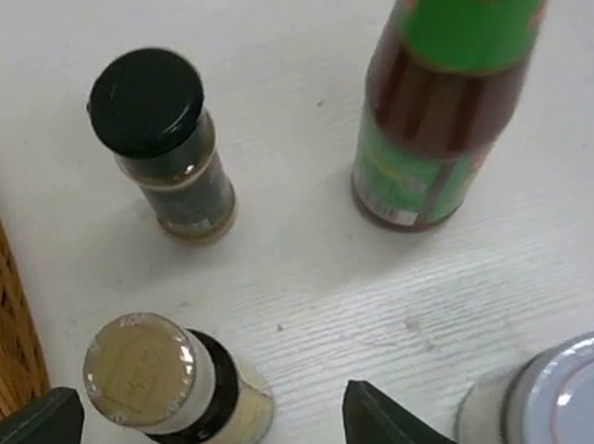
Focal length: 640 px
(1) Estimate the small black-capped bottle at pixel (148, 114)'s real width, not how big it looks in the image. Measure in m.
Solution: Approx. 0.036 m
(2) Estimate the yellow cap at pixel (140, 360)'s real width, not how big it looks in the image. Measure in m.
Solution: Approx. 0.027 m
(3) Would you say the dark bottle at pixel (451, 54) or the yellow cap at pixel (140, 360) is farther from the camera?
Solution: The dark bottle
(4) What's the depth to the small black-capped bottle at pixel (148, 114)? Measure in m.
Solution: Approx. 0.217 m
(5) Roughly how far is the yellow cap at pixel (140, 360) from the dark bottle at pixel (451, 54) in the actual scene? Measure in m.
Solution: Approx. 0.122 m
